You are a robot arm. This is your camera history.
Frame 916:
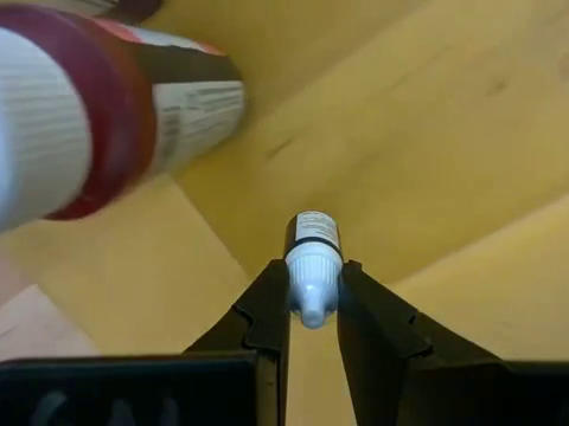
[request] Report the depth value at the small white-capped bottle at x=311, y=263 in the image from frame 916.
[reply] about 10.0 centimetres
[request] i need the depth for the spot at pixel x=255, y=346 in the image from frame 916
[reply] about 6.2 centimetres
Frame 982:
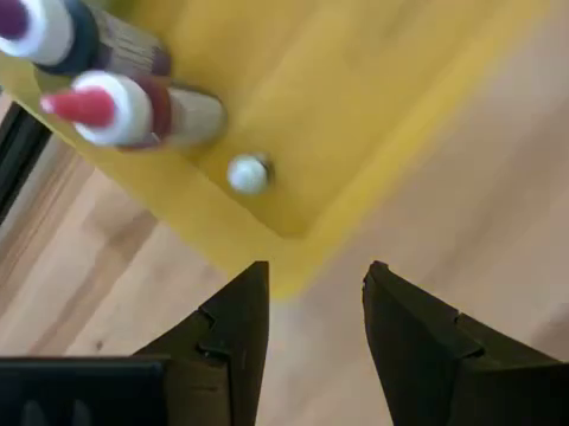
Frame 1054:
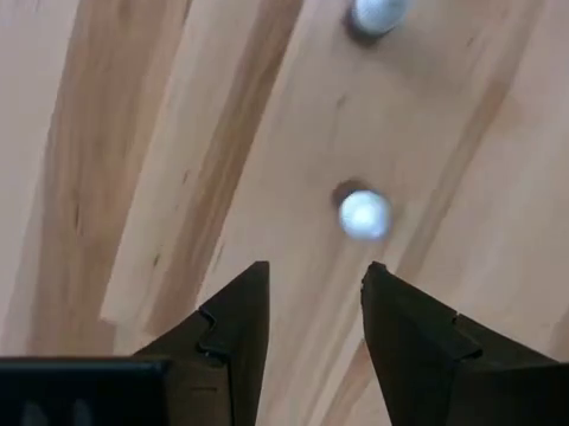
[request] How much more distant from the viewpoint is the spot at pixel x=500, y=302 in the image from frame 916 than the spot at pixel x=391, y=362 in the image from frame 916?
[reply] about 7.9 centimetres
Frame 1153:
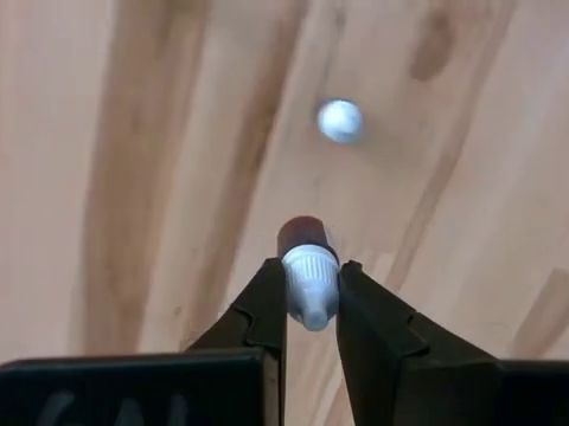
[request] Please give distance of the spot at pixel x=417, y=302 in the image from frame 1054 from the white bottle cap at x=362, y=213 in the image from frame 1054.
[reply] about 6.5 centimetres
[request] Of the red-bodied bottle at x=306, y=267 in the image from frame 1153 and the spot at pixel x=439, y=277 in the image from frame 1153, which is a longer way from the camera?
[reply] the spot at pixel x=439, y=277 in the image from frame 1153
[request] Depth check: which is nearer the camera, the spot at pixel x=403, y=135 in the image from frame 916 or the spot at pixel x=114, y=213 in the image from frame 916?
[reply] the spot at pixel x=403, y=135 in the image from frame 916
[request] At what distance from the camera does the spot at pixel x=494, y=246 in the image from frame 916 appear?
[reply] about 13.8 centimetres
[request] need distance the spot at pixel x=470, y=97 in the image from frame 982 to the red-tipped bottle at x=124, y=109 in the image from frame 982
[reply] about 17.6 centimetres
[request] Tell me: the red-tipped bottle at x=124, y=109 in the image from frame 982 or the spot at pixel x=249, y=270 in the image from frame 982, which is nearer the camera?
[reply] the spot at pixel x=249, y=270 in the image from frame 982
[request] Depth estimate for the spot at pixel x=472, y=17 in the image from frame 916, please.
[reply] about 11.8 centimetres
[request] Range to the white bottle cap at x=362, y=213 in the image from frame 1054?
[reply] about 14.2 centimetres
